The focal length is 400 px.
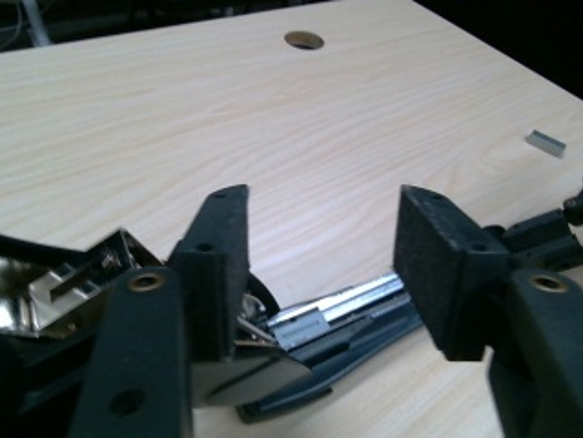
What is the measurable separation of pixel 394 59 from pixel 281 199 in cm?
28.6

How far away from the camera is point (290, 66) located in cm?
44.3

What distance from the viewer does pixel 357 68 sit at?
0.458 metres

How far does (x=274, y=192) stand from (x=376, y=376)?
0.155m

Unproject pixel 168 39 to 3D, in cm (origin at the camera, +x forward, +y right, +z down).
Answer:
(44.8, -13.9, -20.3)

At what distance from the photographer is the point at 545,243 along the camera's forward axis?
0.267m

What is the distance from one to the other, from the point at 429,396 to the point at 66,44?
1.520 feet

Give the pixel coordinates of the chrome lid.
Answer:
(48,281)

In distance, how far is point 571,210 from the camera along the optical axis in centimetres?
26.8

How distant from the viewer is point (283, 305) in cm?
25.2

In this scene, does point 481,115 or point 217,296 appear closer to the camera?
point 217,296

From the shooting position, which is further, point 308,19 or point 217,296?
point 308,19

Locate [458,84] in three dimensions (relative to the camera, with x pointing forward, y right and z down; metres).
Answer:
(0.466, 0.198, -0.159)

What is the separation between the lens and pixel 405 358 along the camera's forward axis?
24.0cm

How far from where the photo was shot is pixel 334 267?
276 mm

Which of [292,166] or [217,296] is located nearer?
[217,296]

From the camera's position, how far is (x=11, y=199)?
0.279 meters

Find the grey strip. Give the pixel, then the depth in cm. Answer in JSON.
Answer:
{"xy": [545, 143], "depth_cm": 39.8}

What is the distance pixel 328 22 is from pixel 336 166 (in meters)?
0.288
